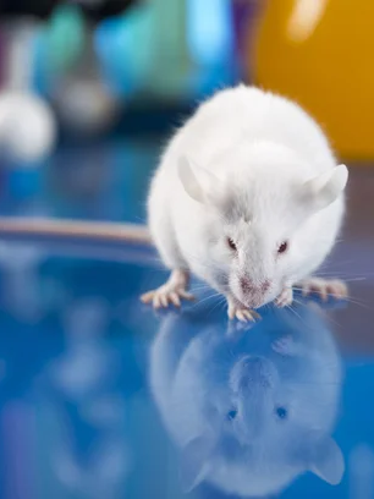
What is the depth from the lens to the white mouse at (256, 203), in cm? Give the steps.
Edges: (244, 85), (244, 321)
True size across the line of sight ≈ 4.5 cm
Size in pixels = 321 - 85 = 236 px
Focal length ≈ 2080 px
Depth = focal length · true size / size in pixels = 2080 · 4.5 / 236 = 39.7 cm
